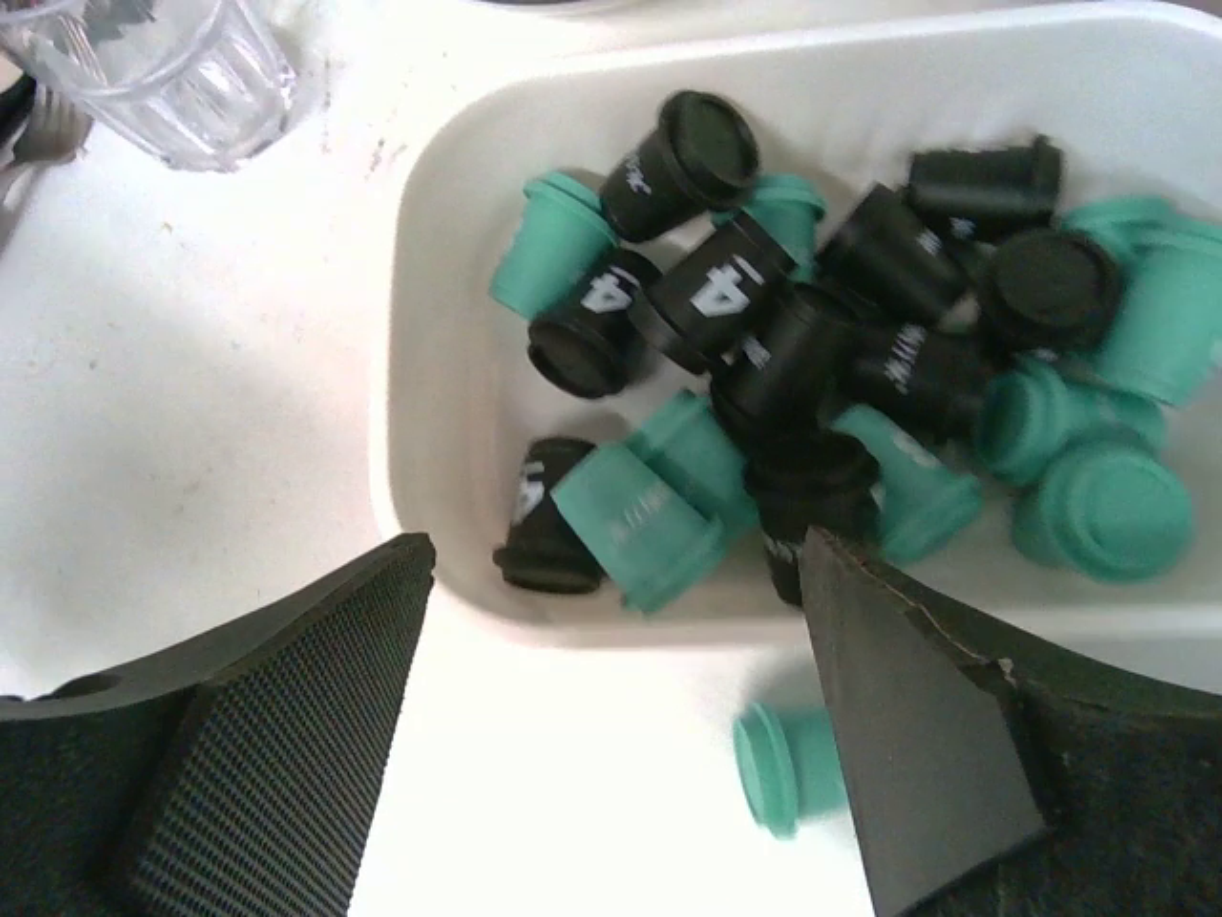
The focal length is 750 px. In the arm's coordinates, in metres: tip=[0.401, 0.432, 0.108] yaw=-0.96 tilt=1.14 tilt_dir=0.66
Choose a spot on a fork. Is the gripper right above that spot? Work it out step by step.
Fork: at (58, 128)
Going straight down, the gripper lands at: (619, 581)
Gap right in the image ≈ -0.231 m
Gap up in the image ≈ 0.188 m
Image right, in the arm's axes = (cos(yaw), sin(yaw)) = (cos(-0.96), sin(-0.96)) = (0.574, -0.819)
Image up, in the arm's axes = (-sin(yaw), cos(yaw)) = (0.819, 0.574)
Move = gap right · image right + gap up · image up = -0.231 · (0.574, -0.819) + 0.188 · (0.819, 0.574) = (0.021, 0.297) m
Target = tip + move = (0.401, 0.432) + (0.021, 0.297) = (0.422, 0.729) m
Distance to move = √(0.021² + 0.297²) = 0.298 m
Lined up (within 0.02 m)? 0.298 ≥ 0.02, so no
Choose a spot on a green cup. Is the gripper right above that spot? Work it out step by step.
Green cup: at (562, 237)
Going straight down, the gripper lands at: (619, 581)
Gap right in the image ≈ -0.018 m
Gap up in the image ≈ 0.108 m
Image right, in the arm's axes = (cos(yaw), sin(yaw)) = (cos(-0.96), sin(-0.96)) = (0.574, -0.819)
Image up, in the arm's axes = (-sin(yaw), cos(yaw)) = (0.819, 0.574)
Move = gap right · image right + gap up · image up = -0.018 · (0.574, -0.819) + 0.108 · (0.819, 0.574) = (0.078, 0.077) m
Target = tip + move = (0.401, 0.432) + (0.078, 0.077) = (0.479, 0.509) m
Distance to move = √(0.078² + 0.077²) = 0.110 m
Lined up (within 0.02 m)? 0.110 ≥ 0.02, so no
